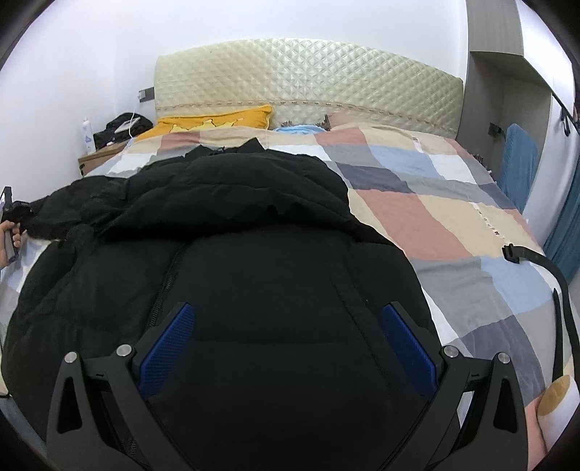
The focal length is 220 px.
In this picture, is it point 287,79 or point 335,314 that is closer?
point 335,314

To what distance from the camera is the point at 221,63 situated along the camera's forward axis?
835 mm

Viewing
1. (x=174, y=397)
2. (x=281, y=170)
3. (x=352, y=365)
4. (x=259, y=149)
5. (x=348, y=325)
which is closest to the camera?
(x=174, y=397)

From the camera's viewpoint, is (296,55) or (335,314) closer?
(335,314)

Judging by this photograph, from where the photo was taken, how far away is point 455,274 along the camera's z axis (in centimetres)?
28.8

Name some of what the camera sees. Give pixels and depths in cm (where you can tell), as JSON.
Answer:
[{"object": "black padded jacket", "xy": [236, 217], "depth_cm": 27.7}, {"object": "yellow pillow", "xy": [218, 121], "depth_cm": 82.2}, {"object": "black strap", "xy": [544, 265]}, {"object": "patchwork quilt", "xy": [435, 203], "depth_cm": 48.5}, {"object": "cream quilted headboard", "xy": [308, 80], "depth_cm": 88.3}]

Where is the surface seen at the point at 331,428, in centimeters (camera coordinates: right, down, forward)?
(3.0, 12.9, 10.9)

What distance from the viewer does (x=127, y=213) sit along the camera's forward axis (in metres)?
0.254

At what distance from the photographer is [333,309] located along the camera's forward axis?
7.76 inches

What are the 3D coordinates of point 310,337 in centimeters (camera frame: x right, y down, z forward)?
(1.9, 8.1, 17.1)

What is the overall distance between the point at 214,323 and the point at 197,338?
0.021 m

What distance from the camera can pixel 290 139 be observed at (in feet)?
2.541

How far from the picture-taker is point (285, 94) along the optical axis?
3.054 feet

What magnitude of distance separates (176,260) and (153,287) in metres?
0.048

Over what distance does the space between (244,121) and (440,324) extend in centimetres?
90.4

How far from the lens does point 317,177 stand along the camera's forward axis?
1.115ft

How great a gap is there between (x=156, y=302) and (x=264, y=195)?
181 millimetres

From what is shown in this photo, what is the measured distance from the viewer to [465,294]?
0.836ft
